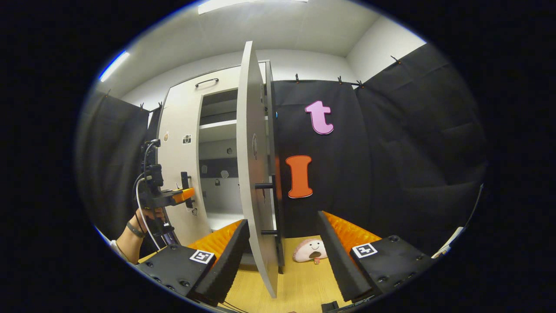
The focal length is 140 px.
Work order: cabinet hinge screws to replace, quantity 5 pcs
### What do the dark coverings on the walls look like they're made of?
They seem to be made of black fabric.

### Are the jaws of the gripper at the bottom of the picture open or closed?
The gripper is open, with its two jaws spread well apart.

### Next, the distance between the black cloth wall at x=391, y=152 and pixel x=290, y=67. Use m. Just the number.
1.564

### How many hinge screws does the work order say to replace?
The work order says to replace 5 pcs.

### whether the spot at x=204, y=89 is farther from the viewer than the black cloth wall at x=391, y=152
nope

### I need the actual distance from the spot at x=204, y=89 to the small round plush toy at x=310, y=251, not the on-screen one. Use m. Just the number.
0.955

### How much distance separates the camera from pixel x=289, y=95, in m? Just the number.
0.900

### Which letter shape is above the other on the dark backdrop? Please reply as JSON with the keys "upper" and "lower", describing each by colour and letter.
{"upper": "pink letter t", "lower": "orange letter I"}

